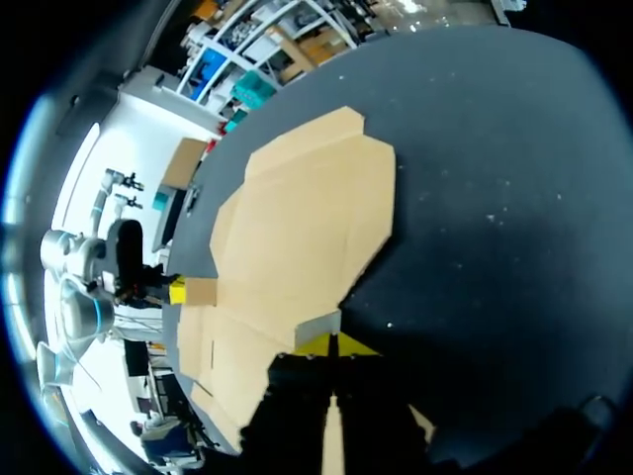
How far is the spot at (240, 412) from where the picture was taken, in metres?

Maybe 0.168 metres.

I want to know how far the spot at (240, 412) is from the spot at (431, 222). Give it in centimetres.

Looks like 26.1 centimetres.

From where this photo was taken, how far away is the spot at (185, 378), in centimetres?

Somewhere near 30.1 centimetres.

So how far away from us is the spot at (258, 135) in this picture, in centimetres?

Maybe 30.4 centimetres.

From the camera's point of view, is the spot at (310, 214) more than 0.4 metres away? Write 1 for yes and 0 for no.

0

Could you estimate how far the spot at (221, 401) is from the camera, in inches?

Around 7.7 inches.

